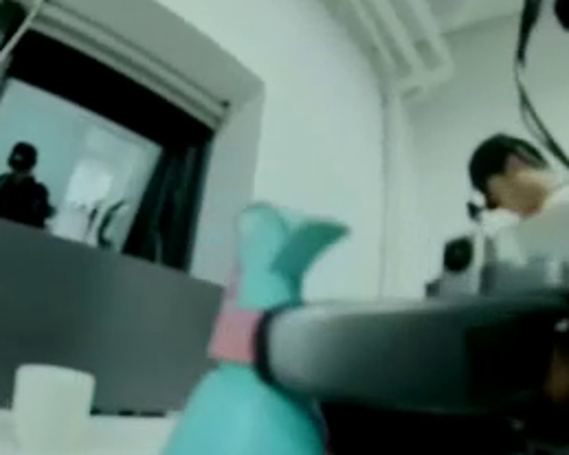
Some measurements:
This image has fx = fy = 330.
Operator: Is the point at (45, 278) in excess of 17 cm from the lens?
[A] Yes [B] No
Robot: [A]
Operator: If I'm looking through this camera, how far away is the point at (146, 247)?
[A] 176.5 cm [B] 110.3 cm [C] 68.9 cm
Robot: [B]
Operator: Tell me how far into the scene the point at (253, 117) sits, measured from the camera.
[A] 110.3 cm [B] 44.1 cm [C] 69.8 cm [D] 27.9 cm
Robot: [A]
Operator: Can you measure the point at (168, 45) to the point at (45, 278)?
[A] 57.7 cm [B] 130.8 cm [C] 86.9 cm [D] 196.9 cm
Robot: [C]
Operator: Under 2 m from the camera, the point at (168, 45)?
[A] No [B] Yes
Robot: [B]
